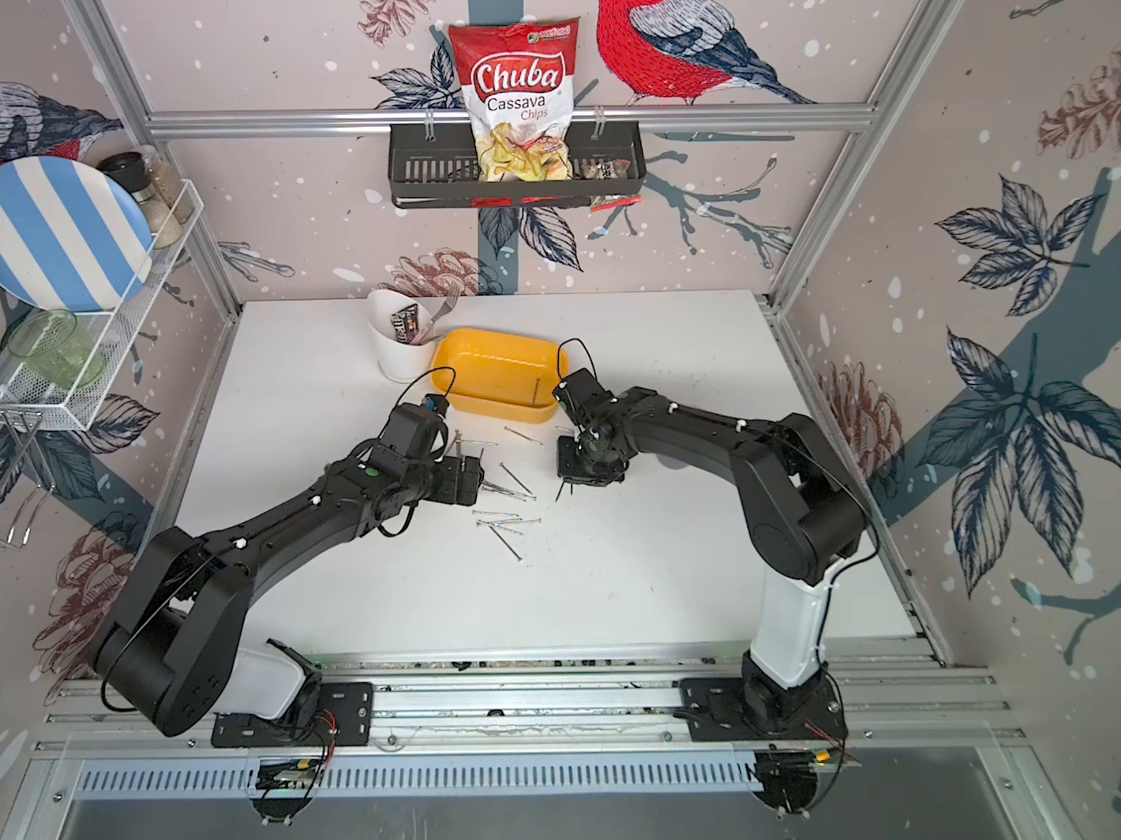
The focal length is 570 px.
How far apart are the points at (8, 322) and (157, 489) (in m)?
0.409
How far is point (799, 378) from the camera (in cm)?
112.9
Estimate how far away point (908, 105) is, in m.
0.906
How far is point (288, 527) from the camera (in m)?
0.524
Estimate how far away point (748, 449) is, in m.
0.531
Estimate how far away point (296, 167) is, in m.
1.066
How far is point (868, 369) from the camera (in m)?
1.006
